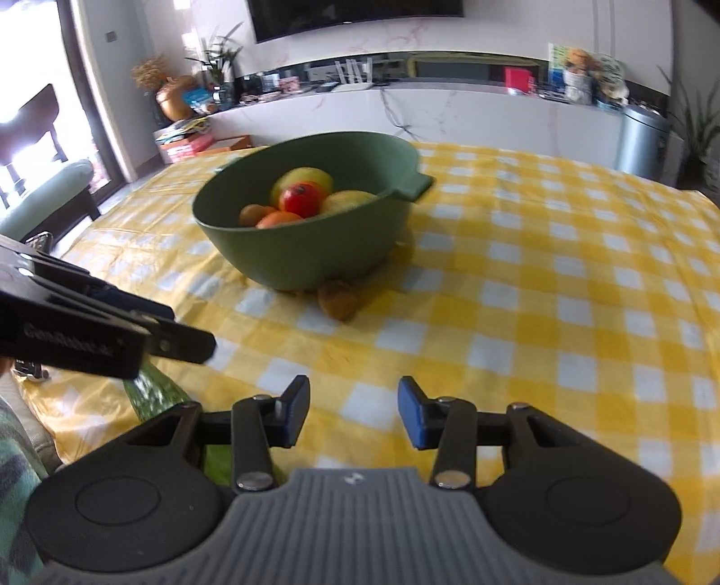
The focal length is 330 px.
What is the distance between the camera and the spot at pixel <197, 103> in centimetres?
180.3 cm.
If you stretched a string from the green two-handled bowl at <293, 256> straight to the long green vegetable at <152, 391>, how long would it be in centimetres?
12.1 cm.
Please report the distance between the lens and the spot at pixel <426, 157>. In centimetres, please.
44.4 cm.
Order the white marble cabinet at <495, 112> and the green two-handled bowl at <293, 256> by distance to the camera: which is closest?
The green two-handled bowl.
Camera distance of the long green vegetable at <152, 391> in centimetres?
15.4 cm.
